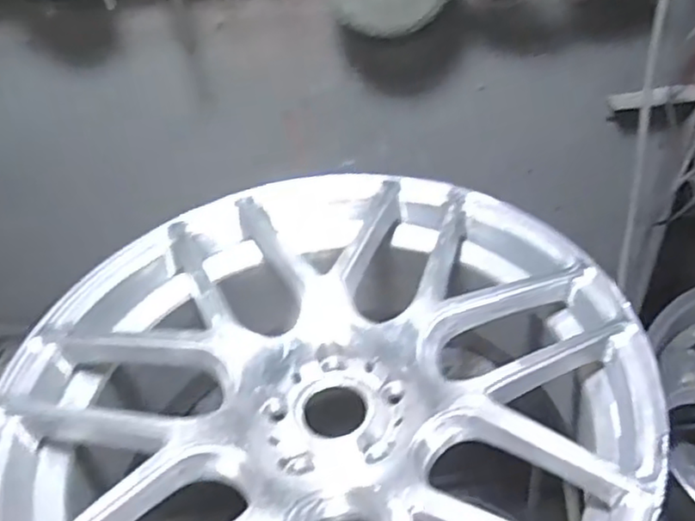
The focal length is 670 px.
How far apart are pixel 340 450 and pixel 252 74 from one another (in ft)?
1.426

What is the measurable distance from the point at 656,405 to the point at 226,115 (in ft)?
1.868

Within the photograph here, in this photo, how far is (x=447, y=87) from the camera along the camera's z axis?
0.793 meters

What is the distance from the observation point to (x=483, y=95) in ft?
2.646

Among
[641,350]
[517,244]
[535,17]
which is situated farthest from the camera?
[535,17]

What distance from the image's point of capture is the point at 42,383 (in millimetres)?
587

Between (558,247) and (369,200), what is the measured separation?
0.644 feet

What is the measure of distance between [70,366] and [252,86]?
1.182ft

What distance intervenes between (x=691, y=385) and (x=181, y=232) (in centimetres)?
66.1

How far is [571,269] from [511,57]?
30.7 centimetres

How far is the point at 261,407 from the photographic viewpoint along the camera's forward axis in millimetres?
579

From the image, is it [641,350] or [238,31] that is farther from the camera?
[238,31]

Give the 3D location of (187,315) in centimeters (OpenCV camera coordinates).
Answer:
(-14.6, 5.2, 65.5)

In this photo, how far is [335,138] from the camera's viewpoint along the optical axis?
84.2cm

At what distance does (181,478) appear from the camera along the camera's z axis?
52.0 centimetres

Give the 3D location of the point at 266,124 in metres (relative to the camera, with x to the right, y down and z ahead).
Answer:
(-0.092, -0.160, 0.827)

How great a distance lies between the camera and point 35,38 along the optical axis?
2.329ft

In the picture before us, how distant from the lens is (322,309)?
619 millimetres

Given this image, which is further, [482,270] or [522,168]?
[522,168]

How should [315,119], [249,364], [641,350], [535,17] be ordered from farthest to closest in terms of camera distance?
1. [315,119]
2. [535,17]
3. [249,364]
4. [641,350]

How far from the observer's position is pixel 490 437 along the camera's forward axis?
50.4cm

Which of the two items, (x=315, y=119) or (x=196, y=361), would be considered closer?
(x=196, y=361)

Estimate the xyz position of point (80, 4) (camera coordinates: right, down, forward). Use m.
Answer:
(-0.238, -0.231, 0.667)
